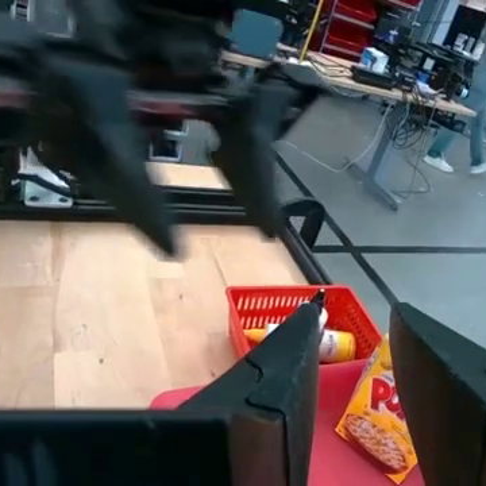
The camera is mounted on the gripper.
Is there more horizontal room between the yellow bottle located at (339, 339) and the right edge of the photo than between it and the left edge? no
If this photo were cut into a left photo and a right photo, which one, right or left, would the yellow bottle located at (339, 339) mostly be missing from? left
